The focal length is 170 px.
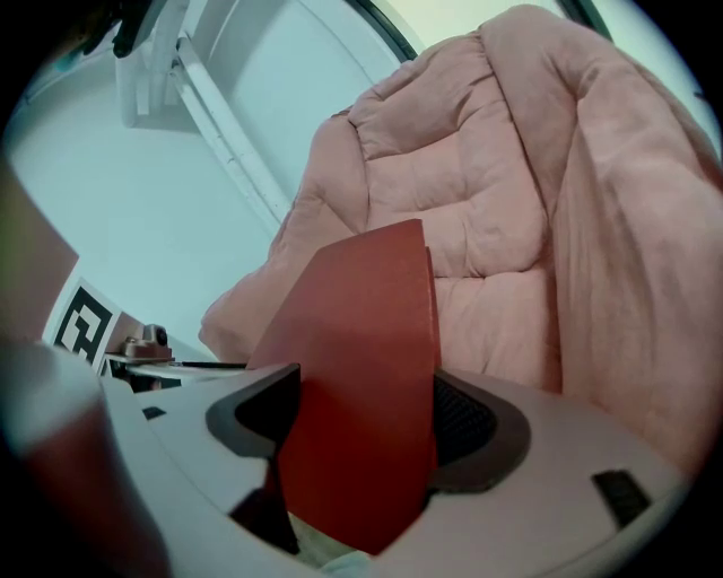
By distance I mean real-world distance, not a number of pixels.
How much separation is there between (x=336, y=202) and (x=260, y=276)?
23.7 centimetres

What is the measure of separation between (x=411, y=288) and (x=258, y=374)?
0.316 feet

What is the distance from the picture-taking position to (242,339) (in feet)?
0.784

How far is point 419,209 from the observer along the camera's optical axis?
330 mm

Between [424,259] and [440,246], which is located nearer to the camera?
[424,259]

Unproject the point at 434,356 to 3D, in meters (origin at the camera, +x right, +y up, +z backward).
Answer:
(0.033, -0.034, -0.073)

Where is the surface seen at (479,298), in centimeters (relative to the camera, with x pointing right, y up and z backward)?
(16.3, -1.9, -21.2)

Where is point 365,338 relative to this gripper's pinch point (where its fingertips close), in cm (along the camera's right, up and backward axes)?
(0.8, 2.2, 1.1)

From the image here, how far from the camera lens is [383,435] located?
0.057 m

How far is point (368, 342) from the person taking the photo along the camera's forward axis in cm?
9.3

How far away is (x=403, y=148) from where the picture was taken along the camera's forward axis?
31.3 cm

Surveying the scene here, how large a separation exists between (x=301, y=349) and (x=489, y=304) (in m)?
0.222

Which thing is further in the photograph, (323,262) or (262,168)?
(262,168)

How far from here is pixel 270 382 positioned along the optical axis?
6.2 centimetres

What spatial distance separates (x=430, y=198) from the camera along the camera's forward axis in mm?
303

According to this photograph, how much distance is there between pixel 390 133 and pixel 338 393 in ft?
1.493

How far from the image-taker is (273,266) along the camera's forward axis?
0.300 m

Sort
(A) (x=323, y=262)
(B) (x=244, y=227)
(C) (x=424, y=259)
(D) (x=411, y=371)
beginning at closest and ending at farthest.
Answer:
(D) (x=411, y=371)
(C) (x=424, y=259)
(A) (x=323, y=262)
(B) (x=244, y=227)

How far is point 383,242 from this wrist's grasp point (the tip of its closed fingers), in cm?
9.8

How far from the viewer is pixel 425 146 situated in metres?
0.287

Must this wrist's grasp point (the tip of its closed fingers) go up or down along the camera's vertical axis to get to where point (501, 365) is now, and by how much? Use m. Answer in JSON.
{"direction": "down", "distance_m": 0.027}

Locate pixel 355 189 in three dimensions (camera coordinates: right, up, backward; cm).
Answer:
(-2.0, 23.0, -37.5)

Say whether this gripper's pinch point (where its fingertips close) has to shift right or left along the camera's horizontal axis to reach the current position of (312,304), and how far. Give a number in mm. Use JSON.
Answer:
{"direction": "left", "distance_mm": 33}

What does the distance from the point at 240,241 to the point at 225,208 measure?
23.1 cm

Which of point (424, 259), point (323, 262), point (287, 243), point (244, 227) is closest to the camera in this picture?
point (424, 259)

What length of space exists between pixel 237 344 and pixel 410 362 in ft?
0.951

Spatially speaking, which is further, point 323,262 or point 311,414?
point 323,262
